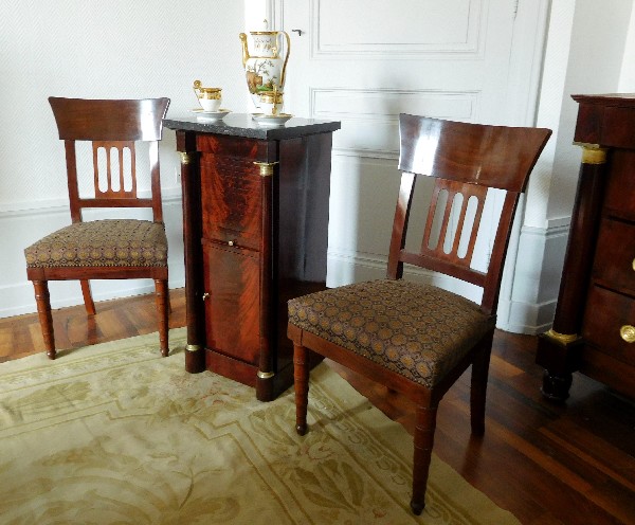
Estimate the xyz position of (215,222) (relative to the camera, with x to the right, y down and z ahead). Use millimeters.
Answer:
(-358, -139, 1992)

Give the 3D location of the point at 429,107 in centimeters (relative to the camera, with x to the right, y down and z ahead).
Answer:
(50, -69, 252)

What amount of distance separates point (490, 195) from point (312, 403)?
3.95 feet

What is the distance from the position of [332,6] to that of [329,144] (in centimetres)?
96

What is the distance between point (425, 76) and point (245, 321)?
4.42ft

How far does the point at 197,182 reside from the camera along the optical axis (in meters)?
1.99

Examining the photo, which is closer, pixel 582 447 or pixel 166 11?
pixel 582 447

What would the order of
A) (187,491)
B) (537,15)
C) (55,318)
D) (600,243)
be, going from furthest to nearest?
(55,318) → (537,15) → (600,243) → (187,491)

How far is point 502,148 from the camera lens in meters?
1.64

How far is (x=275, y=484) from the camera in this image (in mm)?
1604

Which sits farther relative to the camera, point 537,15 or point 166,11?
point 166,11

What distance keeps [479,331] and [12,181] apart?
2.16m

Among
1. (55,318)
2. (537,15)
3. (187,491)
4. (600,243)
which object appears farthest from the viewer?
(55,318)

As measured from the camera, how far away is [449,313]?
1.58 metres

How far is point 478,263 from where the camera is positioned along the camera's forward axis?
102 inches

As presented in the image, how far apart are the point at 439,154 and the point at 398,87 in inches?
36.0

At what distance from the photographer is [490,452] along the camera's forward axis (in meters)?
1.77

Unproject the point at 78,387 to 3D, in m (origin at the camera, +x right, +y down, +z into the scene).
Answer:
(-0.87, 0.46, 2.08)

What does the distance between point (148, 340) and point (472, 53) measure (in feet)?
6.01

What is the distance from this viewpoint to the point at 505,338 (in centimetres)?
254

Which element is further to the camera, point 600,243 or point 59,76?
point 59,76

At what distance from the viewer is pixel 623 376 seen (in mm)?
1833

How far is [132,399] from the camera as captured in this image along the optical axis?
2.01 metres
